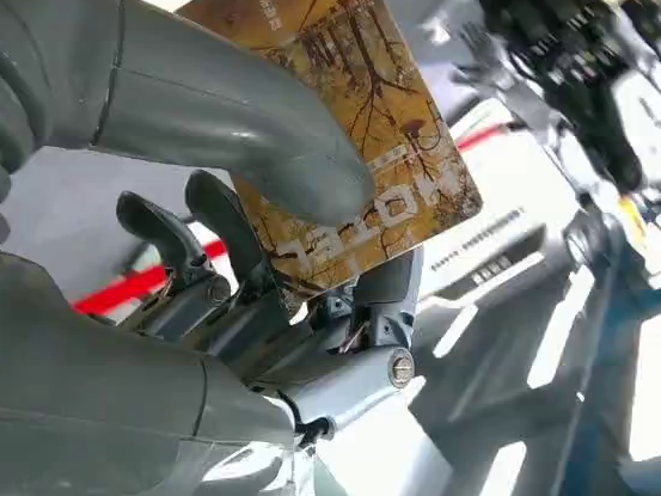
- Need depth of the point at (537, 7) from the camera. Answer in m. Number only.
= 1.88
- Is the point at (527, 5) less than 2.8 metres from the camera? Write 1 for yes and 0 for no.
= 1
- Which is nearer to us in this shot, the point at (530, 72) or the point at (169, 193)?
= point at (530, 72)
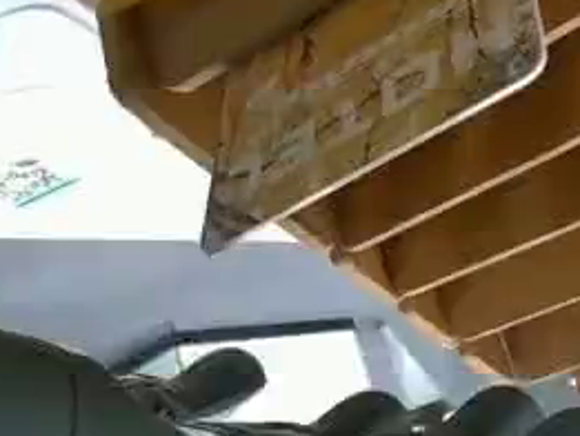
- Need depth of the point at (325, 139) from the camera. Answer in m. Number only.
= 0.13
- Is the point at (187, 334) less than 3 metres from the camera? Write 1 for yes and 0 for no.
= 0
- Which is nearer to us in this shot, the point at (218, 232) or the point at (530, 112)?
= point at (218, 232)
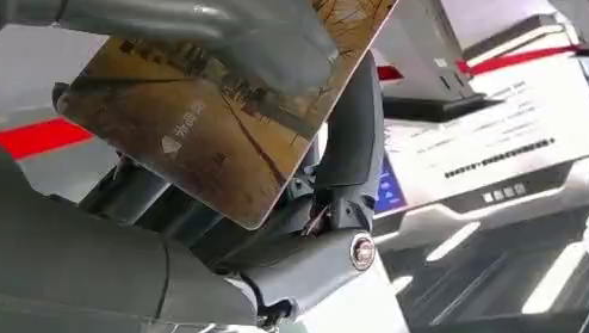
- Need depth of the point at (525, 171) from the camera. Answer in m. Number only.
= 7.50
- Is the point at (396, 142) less than 5 metres from the camera? Write 1 for yes and 0 for no.
= 0
- Which is nearer to us in this shot, the point at (409, 60) or the point at (458, 184)?
= point at (409, 60)
